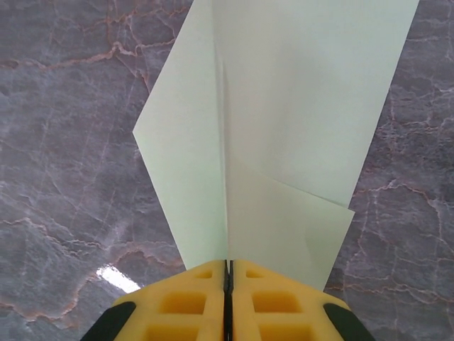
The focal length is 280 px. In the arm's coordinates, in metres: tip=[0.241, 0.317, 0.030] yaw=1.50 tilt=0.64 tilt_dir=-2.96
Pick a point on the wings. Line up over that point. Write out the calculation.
Wings: at (284, 121)
Going straight down, the gripper lands at: (238, 264)
Gap right in the image ≈ 0.019 m
Gap up in the image ≈ 0.057 m
Image right, in the arm's axes = (cos(yaw), sin(yaw)) = (cos(1.50), sin(1.50)) = (0.071, 0.997)
Image up, in the arm's axes = (-sin(yaw), cos(yaw)) = (-0.997, 0.071)
Move = gap right × image right + gap up × image up = 0.019 × (0.071, 0.997) + 0.057 × (-0.997, 0.071) = (-0.055, 0.023) m
Target = tip + move = (0.241, 0.317) + (-0.055, 0.023) = (0.186, 0.340) m
Length of the move = √((-0.055)² + 0.023²) = 0.060 m
Lined up before moving (within 0.02 m)? 0.060 ≥ 0.02, so no
